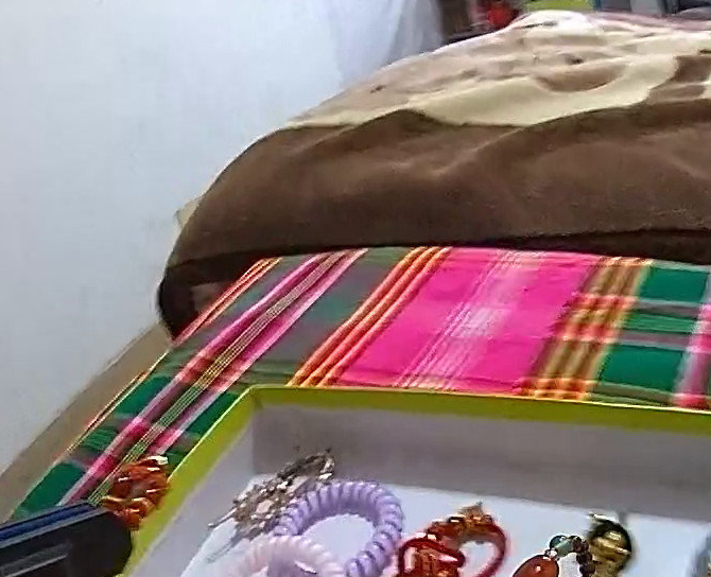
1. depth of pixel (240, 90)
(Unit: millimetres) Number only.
1836
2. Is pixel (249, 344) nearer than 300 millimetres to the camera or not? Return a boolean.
false
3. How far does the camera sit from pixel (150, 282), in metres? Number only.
1.628
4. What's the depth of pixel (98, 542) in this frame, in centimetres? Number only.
15.9
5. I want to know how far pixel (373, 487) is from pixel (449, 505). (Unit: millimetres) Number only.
30
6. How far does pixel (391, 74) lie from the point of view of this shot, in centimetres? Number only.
112.9
